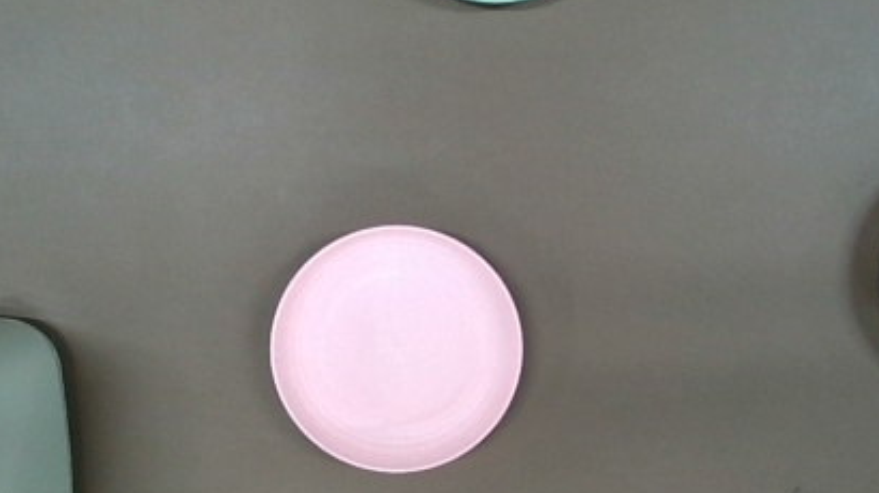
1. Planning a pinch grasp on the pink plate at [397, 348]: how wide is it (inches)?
~7.8in
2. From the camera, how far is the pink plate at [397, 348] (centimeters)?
~68.1cm
